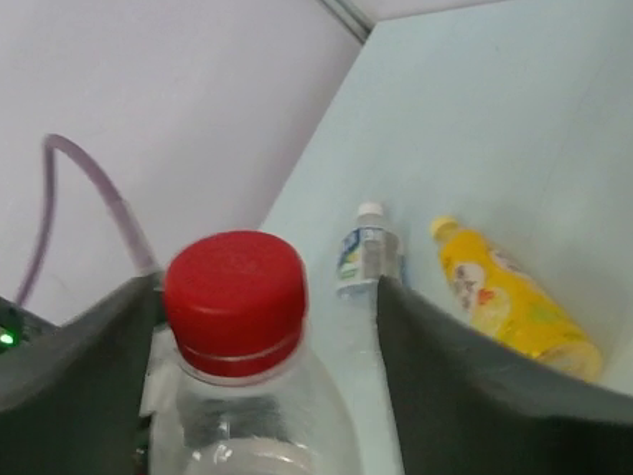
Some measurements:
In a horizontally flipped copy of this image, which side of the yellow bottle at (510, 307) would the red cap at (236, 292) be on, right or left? right
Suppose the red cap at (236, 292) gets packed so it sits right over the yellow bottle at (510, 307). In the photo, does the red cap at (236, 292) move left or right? right
